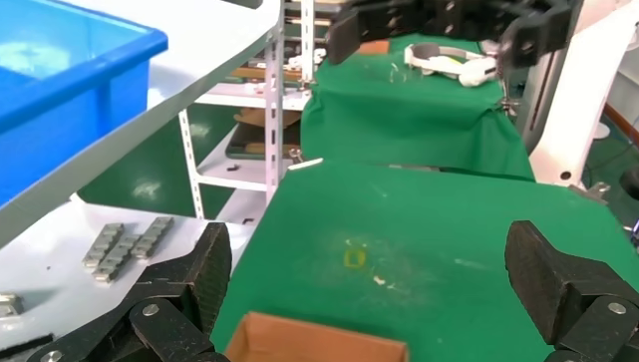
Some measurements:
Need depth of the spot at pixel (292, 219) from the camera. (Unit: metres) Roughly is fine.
0.70 m
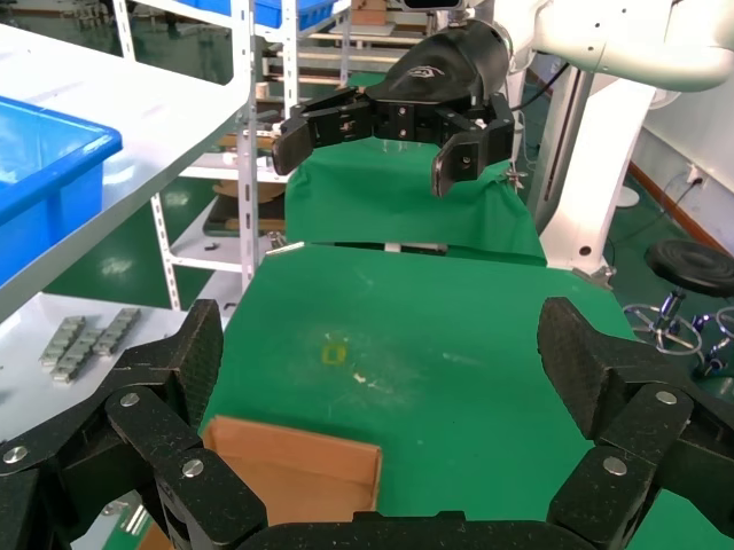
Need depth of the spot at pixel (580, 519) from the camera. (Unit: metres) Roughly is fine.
0.08 m
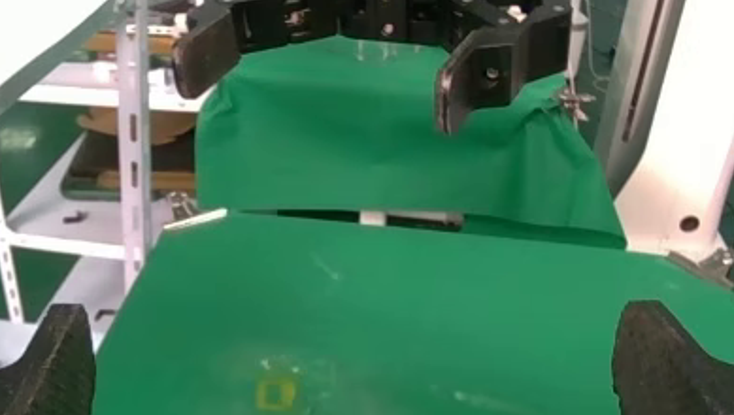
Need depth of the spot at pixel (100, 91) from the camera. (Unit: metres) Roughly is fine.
1.55 m
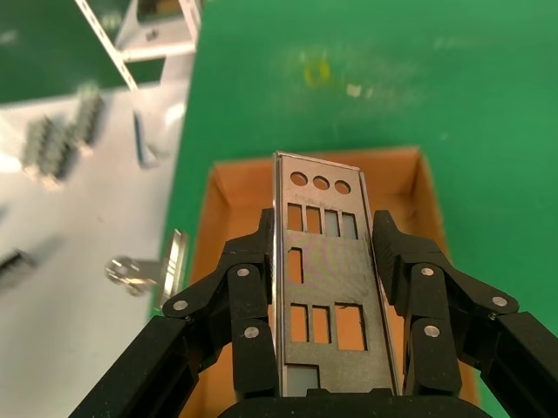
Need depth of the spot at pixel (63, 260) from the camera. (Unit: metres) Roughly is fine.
0.50 m
